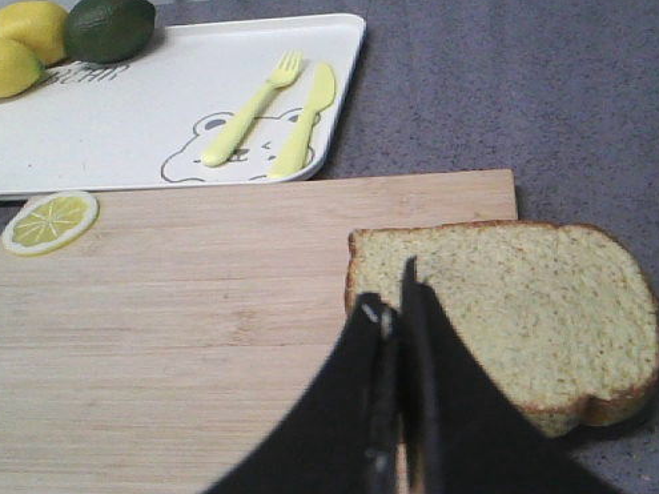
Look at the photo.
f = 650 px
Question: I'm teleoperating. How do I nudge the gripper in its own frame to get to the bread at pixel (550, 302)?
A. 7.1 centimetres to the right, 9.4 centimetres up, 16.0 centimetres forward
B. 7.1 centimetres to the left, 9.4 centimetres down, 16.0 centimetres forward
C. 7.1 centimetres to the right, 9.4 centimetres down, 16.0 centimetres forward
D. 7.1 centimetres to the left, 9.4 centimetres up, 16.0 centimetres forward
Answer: C

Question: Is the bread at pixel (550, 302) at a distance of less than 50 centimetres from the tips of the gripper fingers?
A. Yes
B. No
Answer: A

